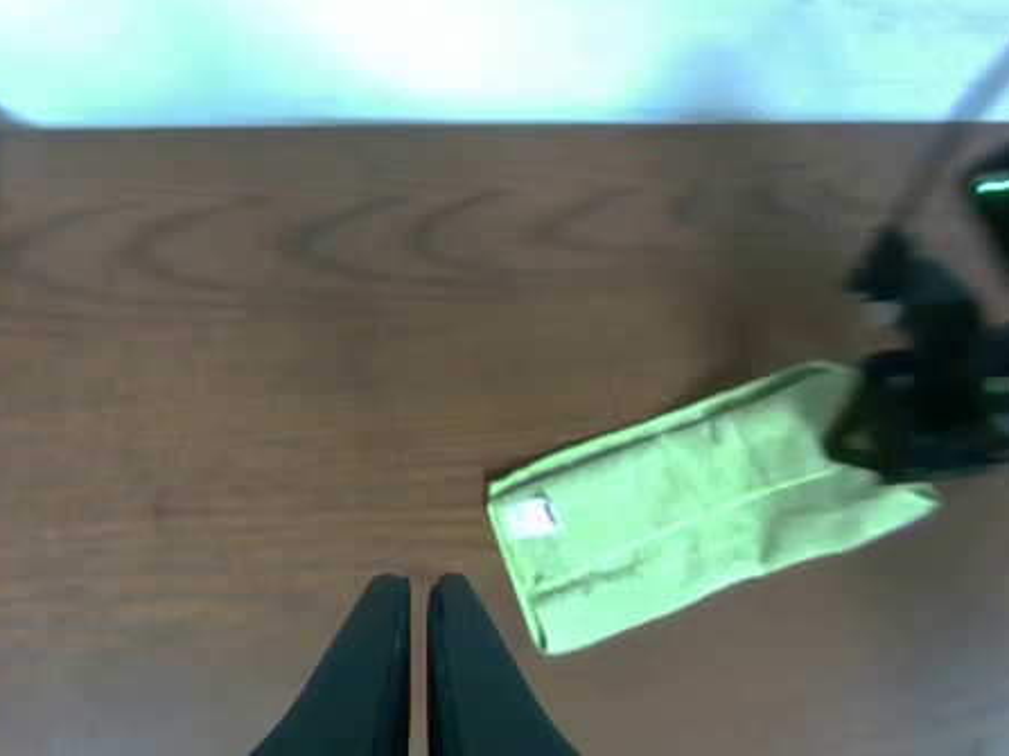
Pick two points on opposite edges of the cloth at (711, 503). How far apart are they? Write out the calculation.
Actual size ≈ 12.6 cm
Opposite edges: (677, 410), (739, 580)
Size in pixels = sqrt((739 - 677)^2 + (580 - 410)^2) = 181 px
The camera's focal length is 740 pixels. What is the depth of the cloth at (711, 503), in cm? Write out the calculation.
Depth = focal length * actual size / size in pixels = 740 * 12.6 / 181 = 51.5 cm
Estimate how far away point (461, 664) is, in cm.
6.8
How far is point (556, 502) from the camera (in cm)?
50.0
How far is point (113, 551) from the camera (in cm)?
43.6
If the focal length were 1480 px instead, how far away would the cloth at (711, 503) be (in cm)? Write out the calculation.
Depth = focal length * actual size / size in pixels = 1480 * 12.6 / 181 = 103.0 cm
